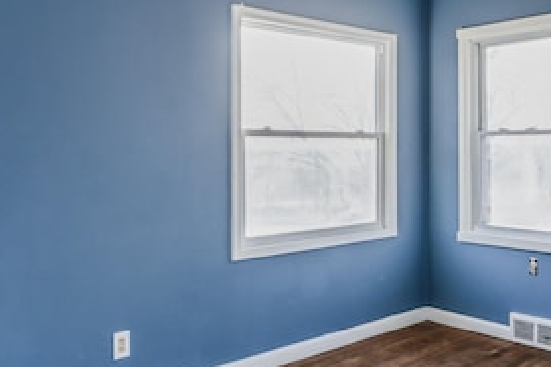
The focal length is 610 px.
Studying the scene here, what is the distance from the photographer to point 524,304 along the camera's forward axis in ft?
13.2

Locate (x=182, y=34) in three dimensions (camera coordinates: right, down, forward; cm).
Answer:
(-49, -83, 349)

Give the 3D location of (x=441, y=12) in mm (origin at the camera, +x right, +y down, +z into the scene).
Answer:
(1292, -1333, 4560)

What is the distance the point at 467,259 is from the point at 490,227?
0.99 feet

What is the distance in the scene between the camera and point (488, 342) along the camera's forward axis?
4133mm

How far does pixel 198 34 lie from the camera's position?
3.54 meters

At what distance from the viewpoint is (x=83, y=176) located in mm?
3207

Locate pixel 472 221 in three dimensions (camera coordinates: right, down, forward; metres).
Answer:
(1.49, 0.29, 4.44)

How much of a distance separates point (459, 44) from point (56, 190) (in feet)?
9.58

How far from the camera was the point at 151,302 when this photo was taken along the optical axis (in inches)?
136

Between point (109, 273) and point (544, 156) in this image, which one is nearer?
point (109, 273)

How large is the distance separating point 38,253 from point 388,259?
7.80 feet

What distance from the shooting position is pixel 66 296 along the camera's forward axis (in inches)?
125

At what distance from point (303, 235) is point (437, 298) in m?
1.37

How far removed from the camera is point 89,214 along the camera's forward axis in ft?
10.6

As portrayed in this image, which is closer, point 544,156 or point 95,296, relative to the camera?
point 95,296

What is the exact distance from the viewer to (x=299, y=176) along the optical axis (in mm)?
4077

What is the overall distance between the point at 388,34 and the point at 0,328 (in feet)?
9.89

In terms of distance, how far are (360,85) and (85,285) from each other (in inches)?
88.8

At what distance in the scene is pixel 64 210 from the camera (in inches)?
124

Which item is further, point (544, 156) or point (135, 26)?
point (544, 156)
